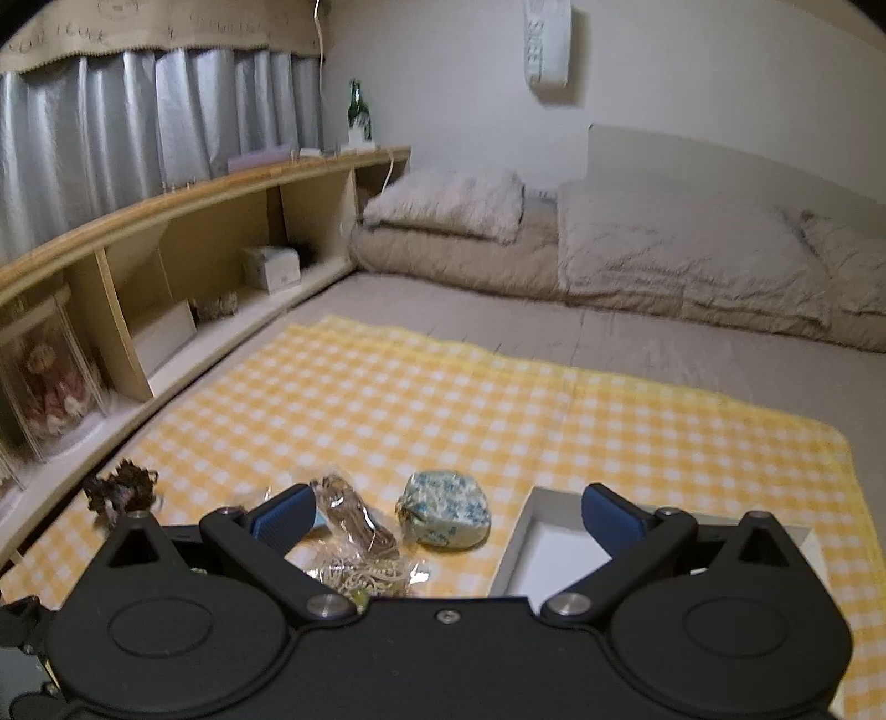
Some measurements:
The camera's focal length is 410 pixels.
Judging by the image, how wide do you think the blue flowery pouch is?
around 0.095 m
From the camera, how far is the white box at 161,331?
around 0.605 m
How far back from the lens is the blue flowery pouch?
around 0.385 m
